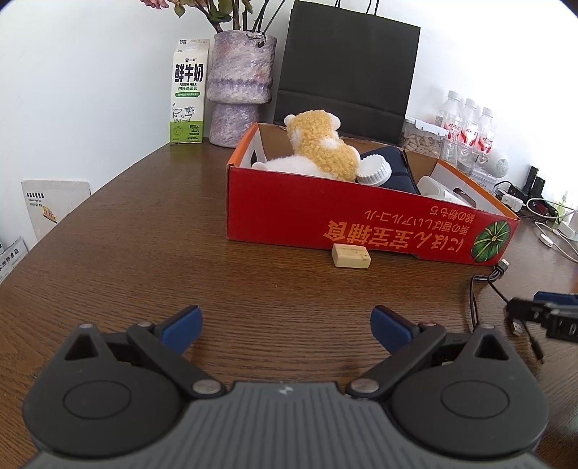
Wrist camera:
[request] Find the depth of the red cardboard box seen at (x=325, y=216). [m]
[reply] I'd estimate 0.23 meters.
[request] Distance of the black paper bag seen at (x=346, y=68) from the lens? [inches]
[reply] That's 17 inches.
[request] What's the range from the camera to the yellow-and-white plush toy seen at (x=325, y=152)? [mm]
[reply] Approximately 261 millimeters.
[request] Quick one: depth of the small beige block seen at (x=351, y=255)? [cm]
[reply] It's about 23 centimeters away.
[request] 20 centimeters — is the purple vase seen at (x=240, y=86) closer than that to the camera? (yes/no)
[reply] No
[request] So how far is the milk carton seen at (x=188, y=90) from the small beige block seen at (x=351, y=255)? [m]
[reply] It comes to 0.47 meters.
